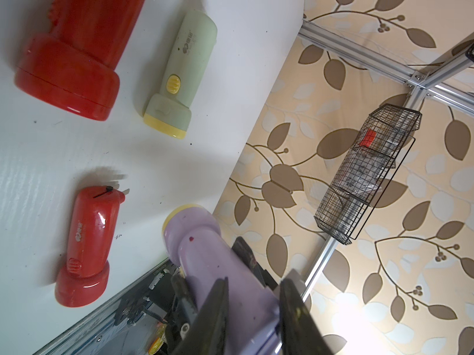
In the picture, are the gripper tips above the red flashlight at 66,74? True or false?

False.

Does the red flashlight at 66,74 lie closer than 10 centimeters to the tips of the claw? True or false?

False.

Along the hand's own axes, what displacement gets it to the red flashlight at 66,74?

10.8 centimeters left, 8.6 centimeters up, 6.5 centimeters forward.

